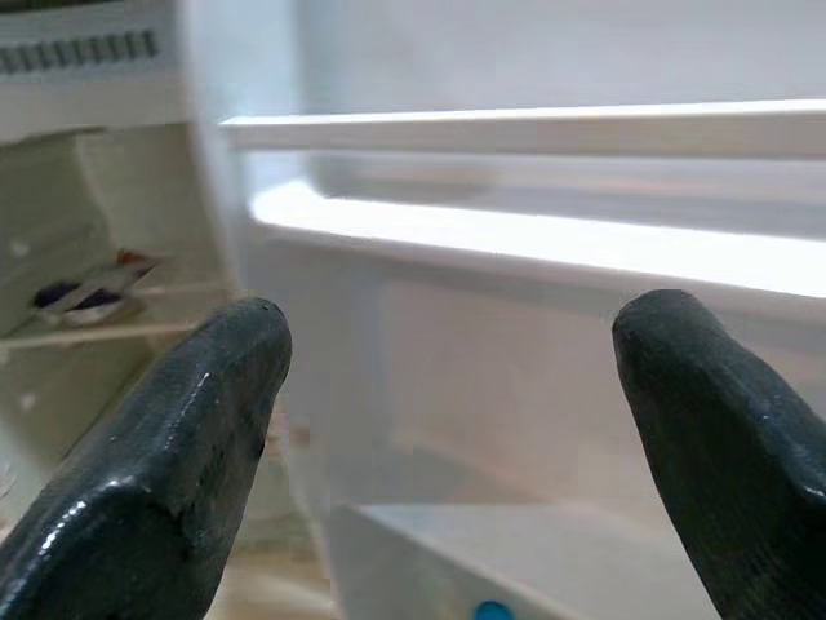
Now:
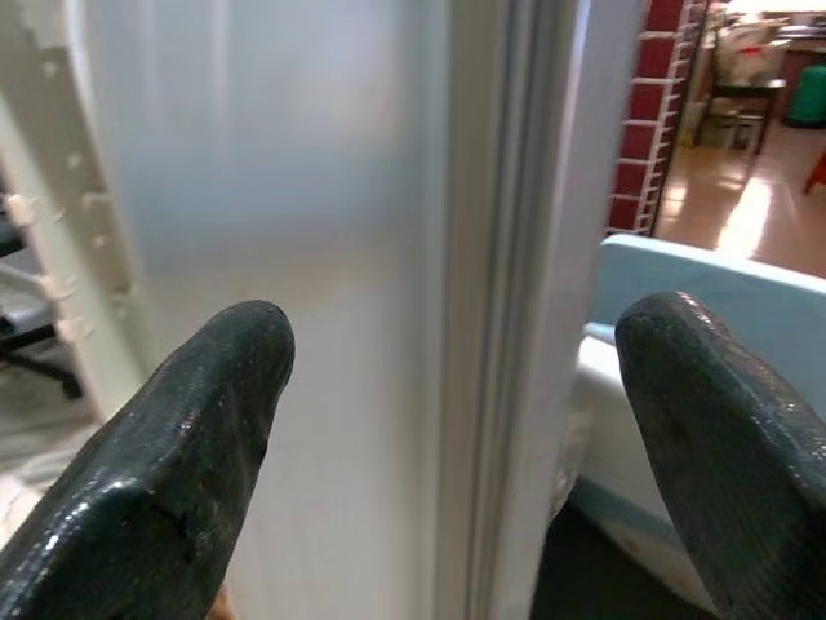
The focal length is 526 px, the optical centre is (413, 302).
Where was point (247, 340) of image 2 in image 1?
on the gripper
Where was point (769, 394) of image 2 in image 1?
on the gripper
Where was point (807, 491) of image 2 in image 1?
on the gripper
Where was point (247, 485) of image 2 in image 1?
on the gripper
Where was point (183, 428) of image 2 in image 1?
on the gripper
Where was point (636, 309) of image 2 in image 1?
on the gripper
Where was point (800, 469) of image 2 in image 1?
on the gripper
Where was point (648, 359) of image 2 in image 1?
on the gripper
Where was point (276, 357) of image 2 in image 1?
on the gripper
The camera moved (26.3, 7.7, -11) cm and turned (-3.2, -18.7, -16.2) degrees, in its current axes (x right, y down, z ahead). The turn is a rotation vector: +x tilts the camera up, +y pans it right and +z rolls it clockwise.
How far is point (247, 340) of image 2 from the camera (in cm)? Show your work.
Same point in image 1: it moves with the camera, so can't triangulate
Depth by eye ≈ 8.1 cm
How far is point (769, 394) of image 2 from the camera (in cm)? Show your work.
Same point in image 1: it moves with the camera, so can't triangulate
Depth by eye ≈ 6.5 cm
